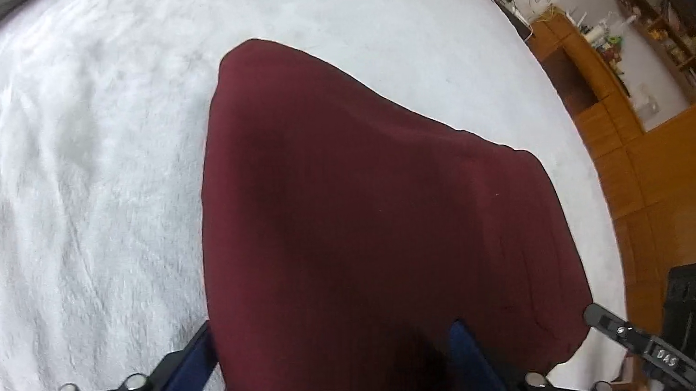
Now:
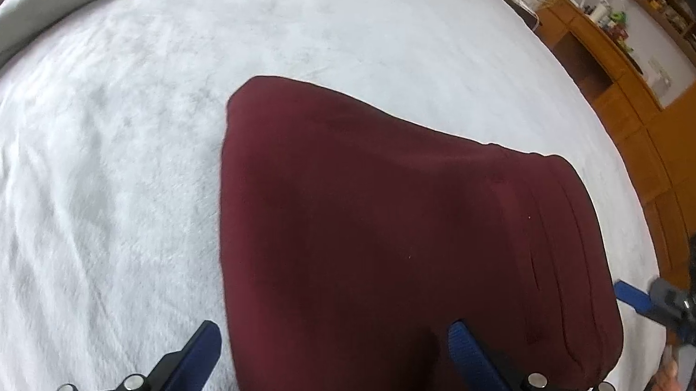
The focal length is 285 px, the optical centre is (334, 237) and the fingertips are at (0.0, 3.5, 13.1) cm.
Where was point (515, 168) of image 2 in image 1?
[487, 156]
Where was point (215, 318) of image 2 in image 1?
[187, 258]
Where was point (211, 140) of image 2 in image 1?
[199, 97]
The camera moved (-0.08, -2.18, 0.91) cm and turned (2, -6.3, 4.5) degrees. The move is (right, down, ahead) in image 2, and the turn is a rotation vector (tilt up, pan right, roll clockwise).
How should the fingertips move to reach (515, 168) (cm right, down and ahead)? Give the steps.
Match in image 1: (487, 156)
Lens distortion: too large to triangulate
Depth by eye ≈ 18.1 cm
Right of the camera ≈ 13.9 cm
Down from the camera ≈ -5.3 cm
From the fingertips = (right, down, depth) - fingertips = (13.9, -5.3, 18.1) - (0.0, 3.5, 13.1) = (13.9, -8.8, 5.0) cm
If I closed now, would that point be between the fingertips? no
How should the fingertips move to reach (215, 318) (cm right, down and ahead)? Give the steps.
Match in image 1: (187, 258)
Lens distortion: too large to triangulate
Depth by eye ≈ 14.4 cm
Right of the camera ≈ -6.6 cm
Down from the camera ≈ 4.5 cm
From the fingertips = (right, down, depth) - fingertips = (-6.6, 4.5, 14.4) - (0.0, 3.5, 13.1) = (-6.6, 1.0, 1.3) cm
If I closed now, would that point be between the fingertips? no
